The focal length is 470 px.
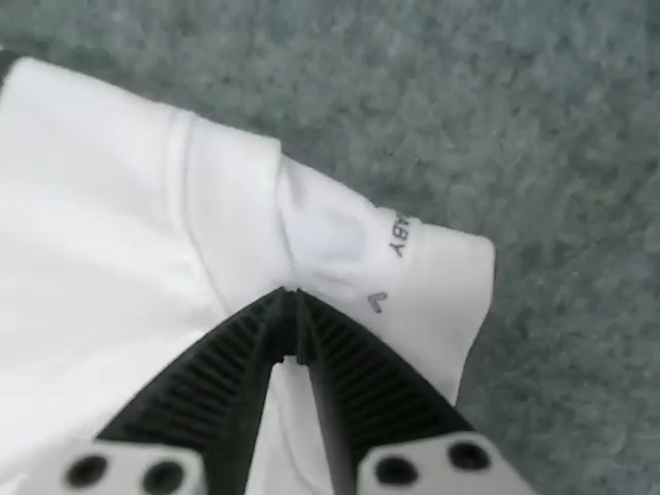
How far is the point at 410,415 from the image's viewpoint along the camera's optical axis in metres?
0.09

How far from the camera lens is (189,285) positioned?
4.63 inches

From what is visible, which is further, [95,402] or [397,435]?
[95,402]

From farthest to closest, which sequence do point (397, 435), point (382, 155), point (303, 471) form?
1. point (303, 471)
2. point (382, 155)
3. point (397, 435)

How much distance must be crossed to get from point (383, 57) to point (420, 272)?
0.172 feet

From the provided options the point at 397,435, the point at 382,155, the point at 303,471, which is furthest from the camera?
the point at 303,471

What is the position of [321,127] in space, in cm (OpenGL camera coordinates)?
(-0.1, 2.6, -10.6)

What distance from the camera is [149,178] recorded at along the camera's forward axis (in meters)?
0.11

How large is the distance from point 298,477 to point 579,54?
0.13 metres

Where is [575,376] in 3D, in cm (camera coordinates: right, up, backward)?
(7.0, -3.8, -13.1)

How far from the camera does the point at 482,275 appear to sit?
120 millimetres

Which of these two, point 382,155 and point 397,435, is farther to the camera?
point 382,155

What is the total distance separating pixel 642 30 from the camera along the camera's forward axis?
4.09 inches

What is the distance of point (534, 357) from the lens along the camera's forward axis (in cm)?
12.8

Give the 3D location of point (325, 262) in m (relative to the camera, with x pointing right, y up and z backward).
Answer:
(0.000, -0.005, -0.121)

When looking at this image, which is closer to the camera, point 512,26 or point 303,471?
point 512,26

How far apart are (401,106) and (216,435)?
0.08 metres

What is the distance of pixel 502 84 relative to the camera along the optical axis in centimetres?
10.6

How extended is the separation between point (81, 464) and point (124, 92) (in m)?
0.07

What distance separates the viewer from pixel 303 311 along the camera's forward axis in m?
0.12

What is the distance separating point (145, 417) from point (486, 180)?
8.9cm

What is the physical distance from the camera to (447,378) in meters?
0.13

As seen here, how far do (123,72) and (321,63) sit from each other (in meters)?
0.04
